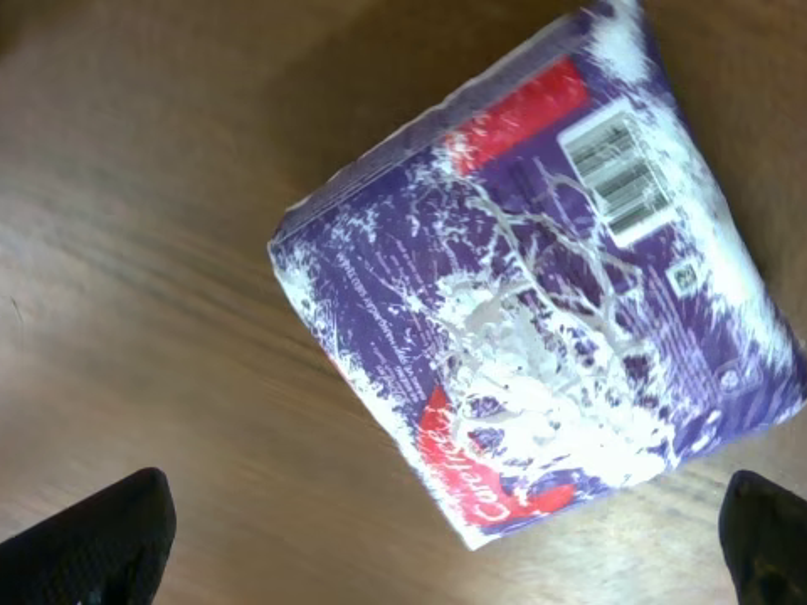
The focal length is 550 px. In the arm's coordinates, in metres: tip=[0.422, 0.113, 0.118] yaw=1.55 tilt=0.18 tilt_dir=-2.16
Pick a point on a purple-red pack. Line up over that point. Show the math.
Purple-red pack: at (518, 276)
Spot straight below the gripper: (474, 359)
Offset right in the image ≈ 0.011 m
Offset up in the image ≈ 0.024 m
Image right, in the arm's axes = (cos(yaw), sin(yaw)) = (cos(1.55), sin(1.55)) = (0.021, 1.000)
Image up, in the arm's axes = (-sin(yaw), cos(yaw)) = (-1.000, 0.021)
Move = offset right × image right + offset up × image up = 0.011 × (0.021, 1.000) + 0.024 × (-1.000, 0.021) = (-0.024, 0.012) m
Target = tip + move = (0.422, 0.113) + (-0.024, 0.012) = (0.398, 0.125) m
Length of the move = √((-0.024)² + 0.012²) = 0.027 m
Lined up before the move (within 0.02 m)? 0.027 ≥ 0.02, so no
